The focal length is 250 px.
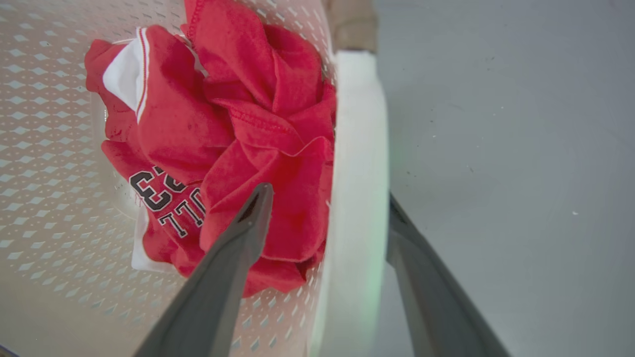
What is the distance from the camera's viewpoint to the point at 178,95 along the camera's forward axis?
0.570 ft

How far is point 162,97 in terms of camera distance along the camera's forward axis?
17.3cm

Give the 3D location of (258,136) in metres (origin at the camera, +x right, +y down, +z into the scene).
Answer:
(-0.040, -0.027, 0.171)

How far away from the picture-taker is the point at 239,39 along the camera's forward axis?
16.3cm

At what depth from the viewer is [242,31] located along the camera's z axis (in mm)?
164

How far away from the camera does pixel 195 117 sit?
17.9 cm

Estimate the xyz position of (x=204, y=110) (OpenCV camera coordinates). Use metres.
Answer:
(-0.082, -0.047, 0.181)

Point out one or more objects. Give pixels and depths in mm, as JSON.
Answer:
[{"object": "jersey", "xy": [248, 123], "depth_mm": 171}]

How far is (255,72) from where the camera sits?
0.168 m

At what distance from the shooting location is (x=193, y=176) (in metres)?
0.193

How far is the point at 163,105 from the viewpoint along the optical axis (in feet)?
0.572
